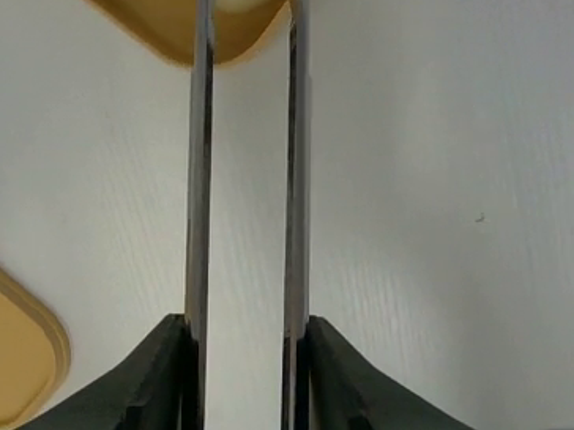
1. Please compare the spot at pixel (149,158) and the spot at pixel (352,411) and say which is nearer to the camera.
spot at pixel (352,411)
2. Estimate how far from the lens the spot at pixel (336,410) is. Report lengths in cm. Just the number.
9.4
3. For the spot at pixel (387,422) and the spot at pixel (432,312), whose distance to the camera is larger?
spot at pixel (432,312)
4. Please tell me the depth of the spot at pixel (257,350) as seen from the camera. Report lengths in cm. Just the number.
36.3
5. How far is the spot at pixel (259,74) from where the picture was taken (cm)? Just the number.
32.9
